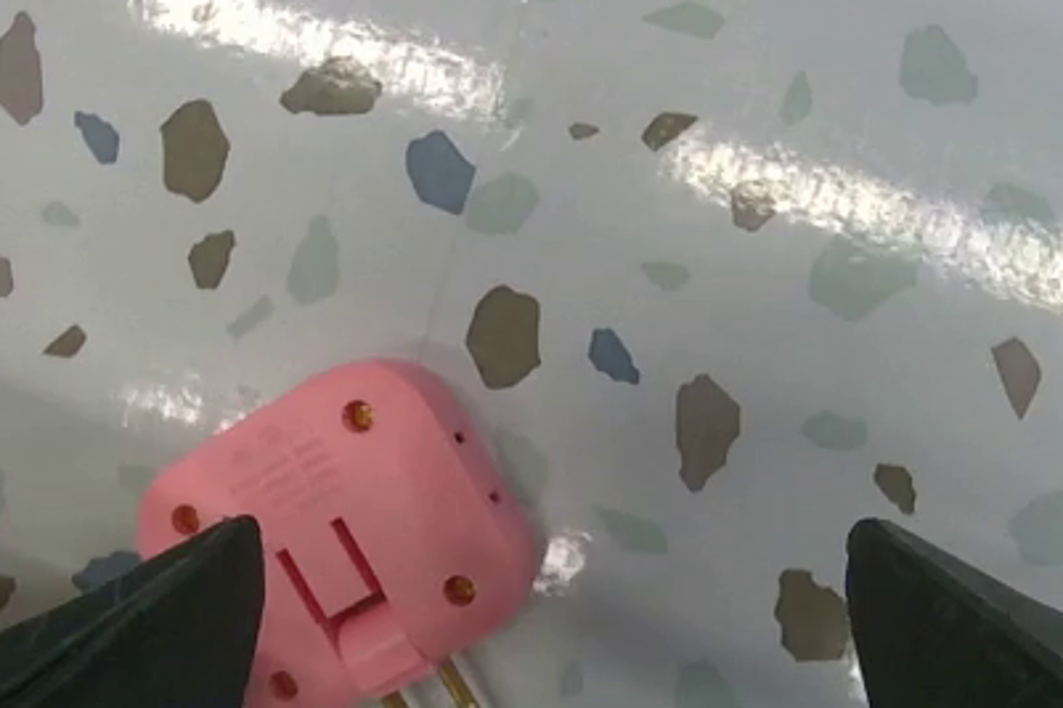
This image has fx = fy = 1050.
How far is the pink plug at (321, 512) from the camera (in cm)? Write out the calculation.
Real size ≈ 5.7 cm
Opposite edges: (260, 409), (419, 678)
Size in the image = √((419 - 260)² + (678 - 409)²) = 312 px
Distance from the camera = focal length × real size / size in the image = 1050 × 5.7 / 312 = 19.2 cm
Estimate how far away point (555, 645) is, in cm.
20.1
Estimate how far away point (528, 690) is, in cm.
20.3
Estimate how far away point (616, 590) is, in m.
0.197
